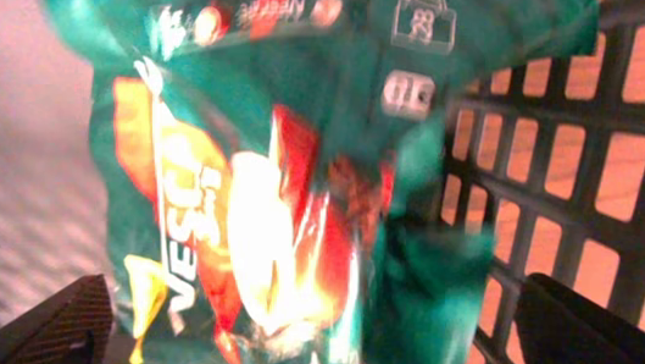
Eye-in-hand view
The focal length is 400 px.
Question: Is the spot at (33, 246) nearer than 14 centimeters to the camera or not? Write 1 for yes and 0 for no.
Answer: 0

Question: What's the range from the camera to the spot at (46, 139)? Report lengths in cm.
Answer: That's 20.9 centimeters.

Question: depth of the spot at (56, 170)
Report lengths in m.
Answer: 0.214 meters, roughly.

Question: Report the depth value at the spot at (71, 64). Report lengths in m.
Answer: The depth is 0.201 meters.

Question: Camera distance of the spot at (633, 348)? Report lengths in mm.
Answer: About 65 millimeters from the camera.

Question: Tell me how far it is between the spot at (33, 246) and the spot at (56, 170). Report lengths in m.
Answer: They're about 0.046 meters apart.

